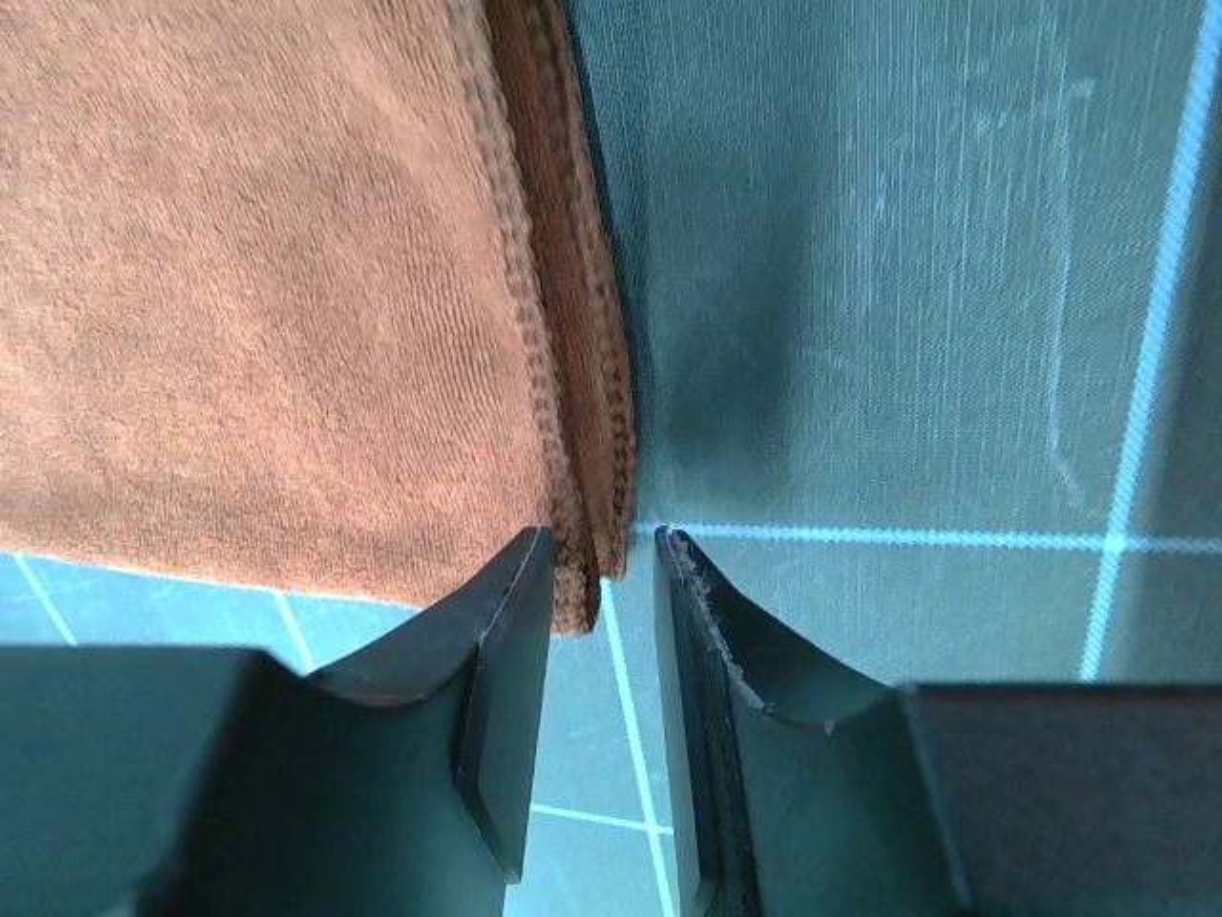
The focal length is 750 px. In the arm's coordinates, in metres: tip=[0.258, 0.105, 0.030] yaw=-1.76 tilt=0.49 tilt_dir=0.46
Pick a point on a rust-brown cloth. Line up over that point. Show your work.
Rust-brown cloth: at (316, 354)
Going straight down, the gripper lands at: (604, 540)
Gap right in the image ~ -0.060 m
Gap up in the image ~ 0.033 m
Image right, in the arm's axes = (cos(yaw), sin(yaw)) = (cos(-1.76), sin(-1.76)) = (-0.188, -0.982)
Image up, in the arm's axes = (-sin(yaw), cos(yaw)) = (0.982, -0.188)
Move = gap right * image right + gap up * image up = -0.060 * (-0.188, -0.982) + 0.033 * (0.982, -0.188) = (0.044, 0.053) m
Goal = tip + move = (0.258, 0.105) + (0.044, 0.053) = (0.302, 0.158) m
Distance to move = sqrt(0.044**2 + 0.053**2) = 0.069 m
Lined up before the move (within 0.02 m)? 0.069 >= 0.02, so no
